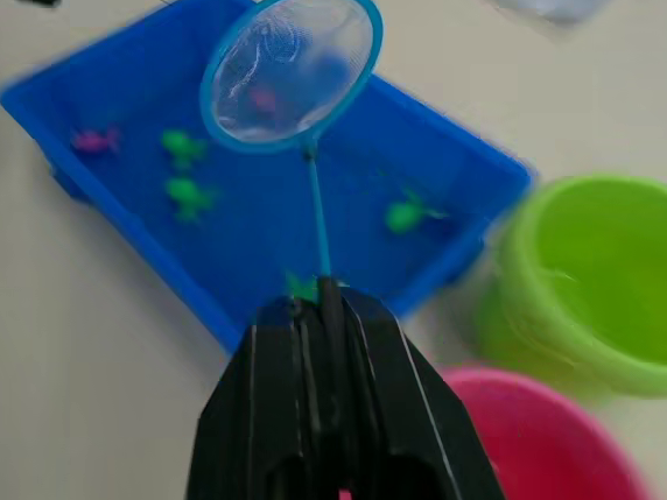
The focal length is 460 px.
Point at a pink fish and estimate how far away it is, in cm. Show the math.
Position in the image: (88, 141)
Edges: (71, 143), (116, 140)
Size in the image = √((116 - 71)² + (143 - 140)²) = 45 px
Real size ≈ 3.4 cm
Distance = focal length · real size / size in the image = 460 · 3.4 / 45 = 34.8 cm
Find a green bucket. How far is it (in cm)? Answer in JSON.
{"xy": [575, 281], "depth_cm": 28.2}
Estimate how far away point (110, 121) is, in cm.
36.7
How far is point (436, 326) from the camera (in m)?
0.29
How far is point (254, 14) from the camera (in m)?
0.19
